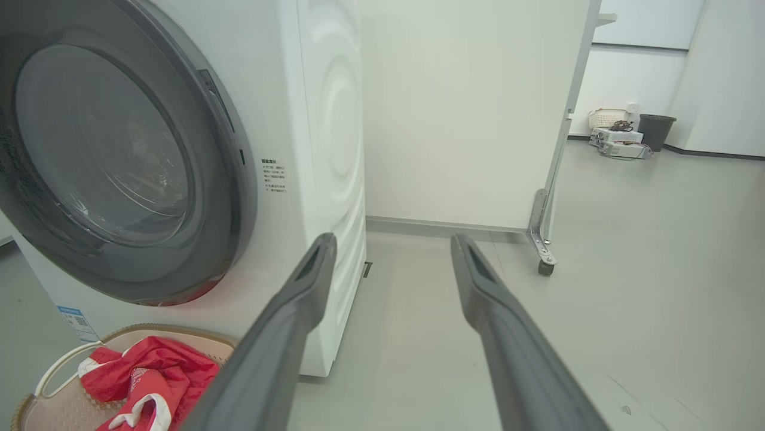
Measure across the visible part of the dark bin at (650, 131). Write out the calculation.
Physical size ≈ 21.4 cm
Edges: (637, 129), (667, 135)
Apparent size = sqrt((667 - 637)^2 + (135 - 129)^2) = 31 px
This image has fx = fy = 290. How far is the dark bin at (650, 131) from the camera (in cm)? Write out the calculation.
Depth = focal length * physical size / apparent size = 290 * 21.4 / 31 = 200.2 cm
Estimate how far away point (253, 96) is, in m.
0.328
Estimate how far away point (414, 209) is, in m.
1.001
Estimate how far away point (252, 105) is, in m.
0.332
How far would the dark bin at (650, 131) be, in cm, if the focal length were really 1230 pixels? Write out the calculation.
Depth = focal length * physical size / apparent size = 1230 * 21.4 / 31 = 849.1 cm
